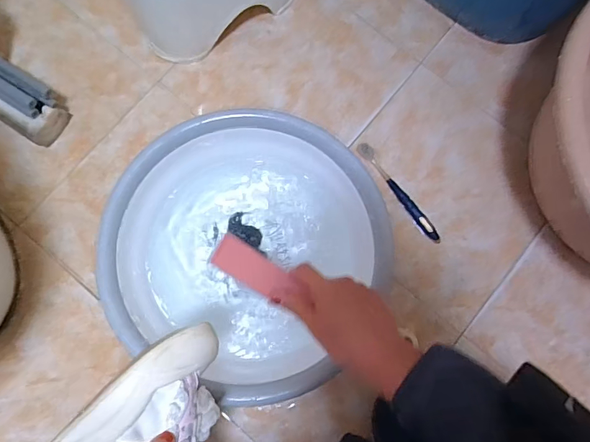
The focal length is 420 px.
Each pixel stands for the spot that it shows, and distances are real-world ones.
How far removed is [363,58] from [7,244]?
603 millimetres

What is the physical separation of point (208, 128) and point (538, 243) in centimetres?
49.7

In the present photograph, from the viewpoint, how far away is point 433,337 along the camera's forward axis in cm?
61.5

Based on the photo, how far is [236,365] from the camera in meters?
0.517

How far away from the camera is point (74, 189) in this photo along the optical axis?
24.57 inches

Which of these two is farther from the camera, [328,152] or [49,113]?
[49,113]

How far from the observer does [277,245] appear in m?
0.611

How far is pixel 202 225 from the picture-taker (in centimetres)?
61.0

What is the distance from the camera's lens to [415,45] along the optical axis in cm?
68.5

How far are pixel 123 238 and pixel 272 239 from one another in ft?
0.665

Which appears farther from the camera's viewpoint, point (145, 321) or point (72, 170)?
point (72, 170)

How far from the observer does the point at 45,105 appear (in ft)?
1.941

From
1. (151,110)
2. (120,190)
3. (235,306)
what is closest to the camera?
(120,190)

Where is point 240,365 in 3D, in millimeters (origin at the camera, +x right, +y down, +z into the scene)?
(-67, 178, 517)

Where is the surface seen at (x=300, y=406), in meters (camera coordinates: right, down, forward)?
(0.008, 0.261, 0.593)

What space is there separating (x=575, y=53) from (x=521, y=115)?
173 mm

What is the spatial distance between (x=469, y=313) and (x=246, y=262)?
0.372 m

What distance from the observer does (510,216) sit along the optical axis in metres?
0.631

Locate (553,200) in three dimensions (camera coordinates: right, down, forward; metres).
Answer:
(0.359, -0.029, 0.606)

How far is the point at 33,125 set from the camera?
0.593 metres

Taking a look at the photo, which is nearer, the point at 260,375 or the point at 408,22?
the point at 260,375

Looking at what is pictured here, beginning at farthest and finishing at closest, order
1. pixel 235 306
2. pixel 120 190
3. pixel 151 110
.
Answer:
pixel 151 110, pixel 235 306, pixel 120 190

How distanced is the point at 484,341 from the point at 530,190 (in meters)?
0.231
